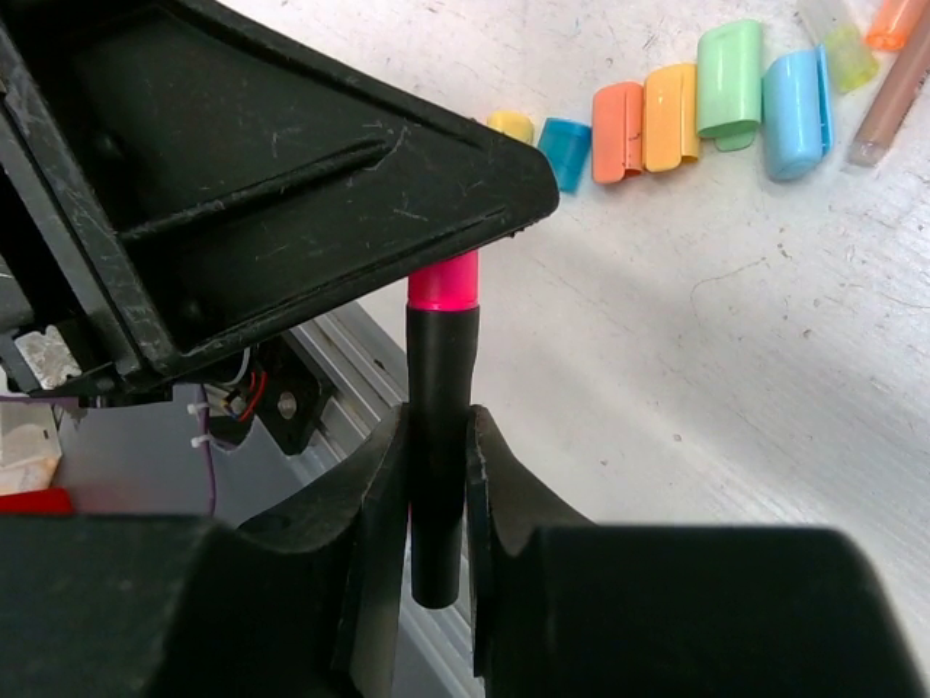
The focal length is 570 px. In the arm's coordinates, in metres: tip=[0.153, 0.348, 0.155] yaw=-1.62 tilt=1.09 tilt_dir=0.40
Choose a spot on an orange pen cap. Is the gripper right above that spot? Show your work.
Orange pen cap: at (618, 102)
Spot straight below the gripper: (646, 405)
Error right in the image ≈ -0.002 m
Error up in the image ≈ 0.131 m
Image right, in the arm's axes = (cos(yaw), sin(yaw)) = (cos(-1.62), sin(-1.62)) = (-0.049, -0.999)
Image up, in the arm's axes = (-sin(yaw), cos(yaw)) = (0.999, -0.049)
Move = error right × image right + error up × image up = -0.002 × (-0.049, -0.999) + 0.131 × (0.999, -0.049) = (0.131, -0.004) m
Target = tip + move = (0.153, 0.348) + (0.131, -0.004) = (0.284, 0.344) m
Length of the move = √(0.131² + (-0.004)²) = 0.131 m
Lined up (within 0.02 m)? 0.131 ≥ 0.02, so no
